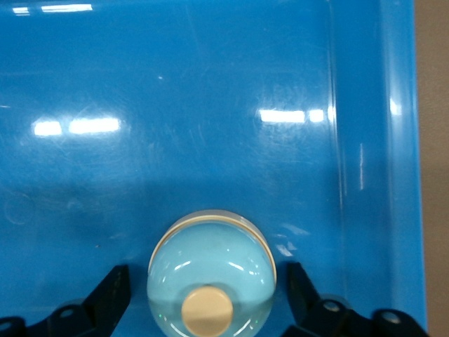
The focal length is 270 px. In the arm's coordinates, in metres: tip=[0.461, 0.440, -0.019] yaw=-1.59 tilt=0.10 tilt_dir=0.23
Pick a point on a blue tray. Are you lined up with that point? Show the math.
Blue tray: pixel (150, 112)
Going straight down, the gripper lands at: (208, 268)
Offset right in the image ~ -0.027 m
Offset up in the image ~ 0.091 m
Image right, in the arm's axes = (cos(yaw), sin(yaw)) = (cos(-1.59), sin(-1.59)) = (-0.019, -1.000)
Image up, in the arm's axes = (-sin(yaw), cos(yaw)) = (1.000, -0.019)
Move = offset right * image right + offset up * image up = -0.027 * (-0.019, -1.000) + 0.091 * (1.000, -0.019) = (0.092, 0.025) m
Target = tip + move = (0.461, 0.440) + (0.092, 0.025) = (0.553, 0.465) m
Length of the move = sqrt(0.092**2 + 0.025**2) = 0.095 m
Lined up (within 0.02 m)? 0.095 >= 0.02, so no
